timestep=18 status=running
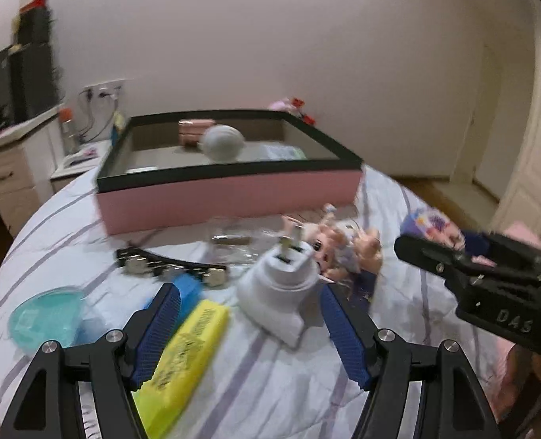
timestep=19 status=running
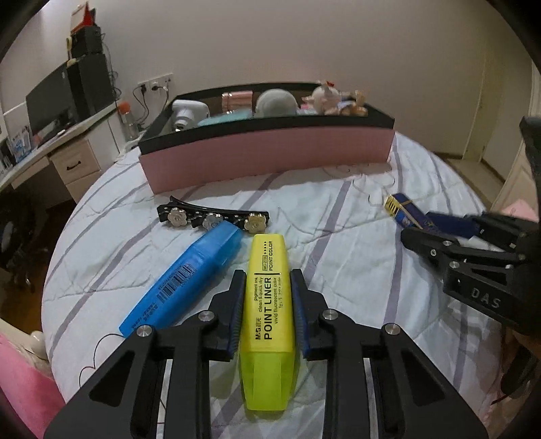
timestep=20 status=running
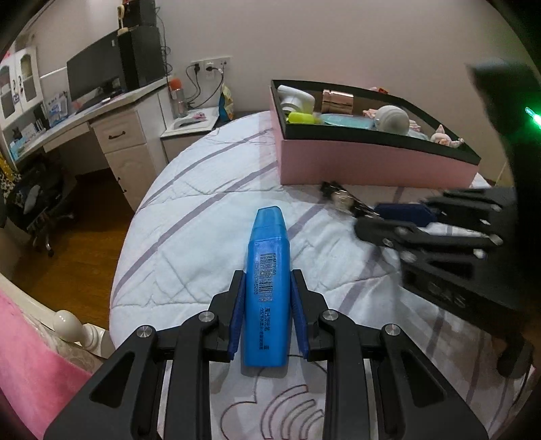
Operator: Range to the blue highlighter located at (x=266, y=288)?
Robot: Approximately 4.1 in
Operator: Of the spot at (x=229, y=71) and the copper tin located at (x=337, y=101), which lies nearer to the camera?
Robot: The copper tin located at (x=337, y=101)
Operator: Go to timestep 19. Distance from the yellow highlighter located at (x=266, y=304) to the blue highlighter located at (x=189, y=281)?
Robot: Approximately 1.8 in
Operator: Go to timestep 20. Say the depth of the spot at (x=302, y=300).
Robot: Approximately 3.6 in
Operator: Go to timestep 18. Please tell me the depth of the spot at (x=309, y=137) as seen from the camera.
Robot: Approximately 14.2 in
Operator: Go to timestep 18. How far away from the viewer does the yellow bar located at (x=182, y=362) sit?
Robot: Approximately 4.3 in
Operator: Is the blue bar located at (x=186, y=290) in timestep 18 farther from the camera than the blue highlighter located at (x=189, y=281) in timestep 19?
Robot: Yep
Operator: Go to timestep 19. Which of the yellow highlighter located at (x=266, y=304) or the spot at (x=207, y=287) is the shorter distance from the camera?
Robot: The yellow highlighter located at (x=266, y=304)
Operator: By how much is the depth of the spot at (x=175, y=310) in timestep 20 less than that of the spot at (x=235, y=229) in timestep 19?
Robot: 1.2 in
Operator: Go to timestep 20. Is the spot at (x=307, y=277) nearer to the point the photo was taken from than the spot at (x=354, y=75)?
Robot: Yep
